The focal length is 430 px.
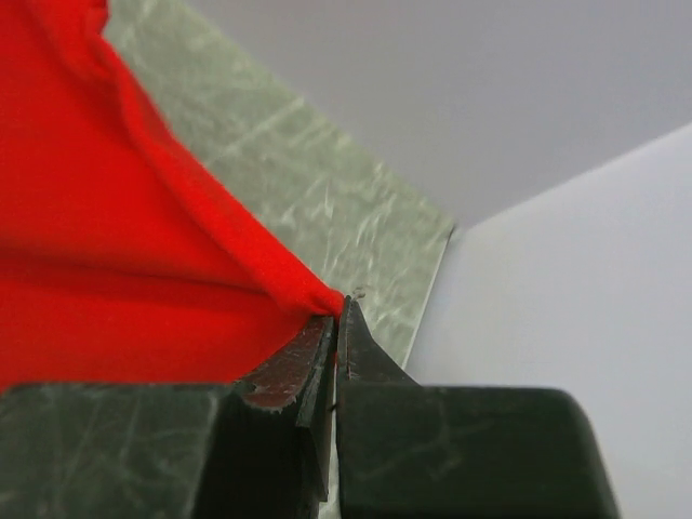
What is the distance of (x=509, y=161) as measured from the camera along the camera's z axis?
62.3 cm

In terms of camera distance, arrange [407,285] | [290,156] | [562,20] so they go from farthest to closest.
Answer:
1. [407,285]
2. [290,156]
3. [562,20]

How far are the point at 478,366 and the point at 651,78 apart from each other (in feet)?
1.249

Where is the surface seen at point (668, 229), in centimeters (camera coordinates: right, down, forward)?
(31.7, -2.8, 42.3)

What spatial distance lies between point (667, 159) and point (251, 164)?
1.680 feet

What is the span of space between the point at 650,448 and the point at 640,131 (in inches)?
14.76

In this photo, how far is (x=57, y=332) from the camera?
174 mm

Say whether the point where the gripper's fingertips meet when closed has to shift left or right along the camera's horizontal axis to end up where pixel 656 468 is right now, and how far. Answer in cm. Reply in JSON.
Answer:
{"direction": "right", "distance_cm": 23.0}

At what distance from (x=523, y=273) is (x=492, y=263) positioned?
0.255ft

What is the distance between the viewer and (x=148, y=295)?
17.9cm

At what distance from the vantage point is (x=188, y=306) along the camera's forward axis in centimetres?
17.6

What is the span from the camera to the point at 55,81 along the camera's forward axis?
0.671 ft

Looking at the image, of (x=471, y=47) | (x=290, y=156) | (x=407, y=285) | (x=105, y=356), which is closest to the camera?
(x=105, y=356)

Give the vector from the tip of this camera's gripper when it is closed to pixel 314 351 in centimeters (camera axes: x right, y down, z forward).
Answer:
(-0.4, 0.3, -5.2)

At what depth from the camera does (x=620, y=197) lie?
0.505 metres

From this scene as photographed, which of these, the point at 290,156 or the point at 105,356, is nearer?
the point at 105,356

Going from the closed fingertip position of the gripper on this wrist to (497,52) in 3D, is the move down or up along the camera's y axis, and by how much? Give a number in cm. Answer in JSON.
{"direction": "up", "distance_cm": 26.3}

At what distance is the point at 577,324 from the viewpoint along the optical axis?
17.53 inches

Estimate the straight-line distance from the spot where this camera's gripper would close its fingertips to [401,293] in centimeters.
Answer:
51.5

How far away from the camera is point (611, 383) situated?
1.240 ft

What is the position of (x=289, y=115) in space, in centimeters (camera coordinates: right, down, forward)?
(-9.9, -21.6, 64.4)

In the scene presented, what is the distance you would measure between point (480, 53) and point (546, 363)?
37.0 cm

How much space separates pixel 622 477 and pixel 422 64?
0.496 meters

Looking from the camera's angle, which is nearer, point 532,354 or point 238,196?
point 532,354

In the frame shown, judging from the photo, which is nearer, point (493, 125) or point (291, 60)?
point (493, 125)

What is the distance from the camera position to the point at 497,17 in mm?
473

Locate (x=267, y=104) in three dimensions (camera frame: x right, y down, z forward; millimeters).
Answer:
(-129, -227, 629)
